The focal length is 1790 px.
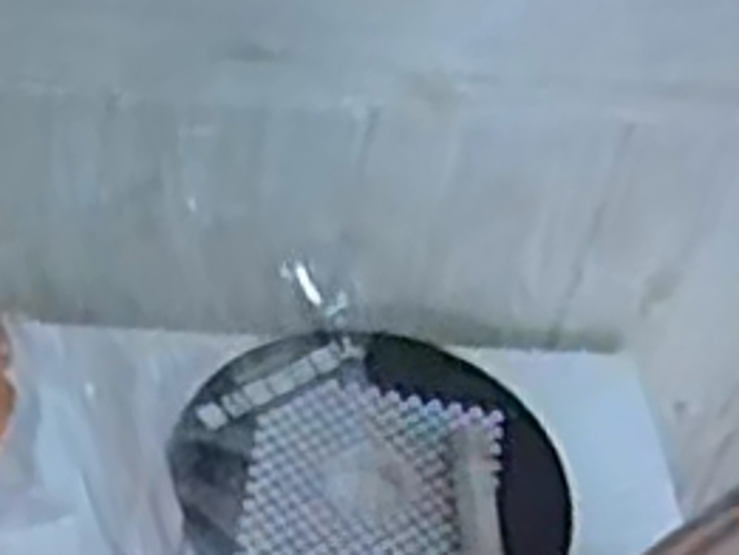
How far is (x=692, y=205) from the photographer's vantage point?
2.824ft

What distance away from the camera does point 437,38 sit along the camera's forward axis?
2.545ft

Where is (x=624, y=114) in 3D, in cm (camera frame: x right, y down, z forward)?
(11.2, -7.2, 81.4)

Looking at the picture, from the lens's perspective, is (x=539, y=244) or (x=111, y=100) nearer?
(x=111, y=100)

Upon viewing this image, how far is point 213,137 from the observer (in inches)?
31.55

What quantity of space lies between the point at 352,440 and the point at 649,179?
0.599ft

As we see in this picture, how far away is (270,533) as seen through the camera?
2.544ft

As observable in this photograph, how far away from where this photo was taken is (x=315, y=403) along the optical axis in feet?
2.72

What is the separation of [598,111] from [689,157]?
5.2 centimetres

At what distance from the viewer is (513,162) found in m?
0.83

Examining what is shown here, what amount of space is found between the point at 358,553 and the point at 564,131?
21.1cm

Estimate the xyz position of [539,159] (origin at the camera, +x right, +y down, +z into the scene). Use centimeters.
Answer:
(7.7, -5.4, 83.5)

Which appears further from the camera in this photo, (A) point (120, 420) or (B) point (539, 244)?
(B) point (539, 244)

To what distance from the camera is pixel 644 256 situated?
888 millimetres

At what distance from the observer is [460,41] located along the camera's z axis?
2.554 ft

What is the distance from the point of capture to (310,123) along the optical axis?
80.2 cm

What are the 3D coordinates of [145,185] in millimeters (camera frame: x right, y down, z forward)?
(-102, -42, 819)

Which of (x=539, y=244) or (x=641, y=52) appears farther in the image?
(x=539, y=244)

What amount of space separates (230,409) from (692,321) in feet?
0.81

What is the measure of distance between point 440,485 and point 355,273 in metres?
0.12

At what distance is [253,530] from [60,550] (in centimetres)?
8.4
